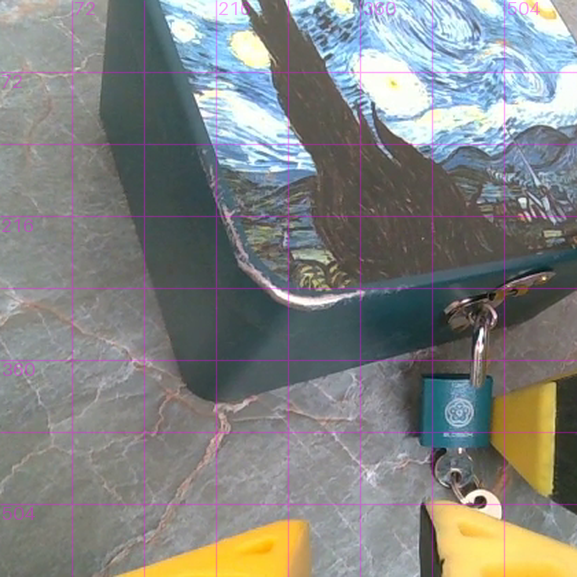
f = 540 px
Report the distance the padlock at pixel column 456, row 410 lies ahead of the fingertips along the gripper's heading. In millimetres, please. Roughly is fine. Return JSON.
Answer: {"answer_mm": 83}
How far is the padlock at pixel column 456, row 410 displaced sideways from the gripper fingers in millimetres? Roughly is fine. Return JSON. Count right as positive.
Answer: {"right_mm": 31}
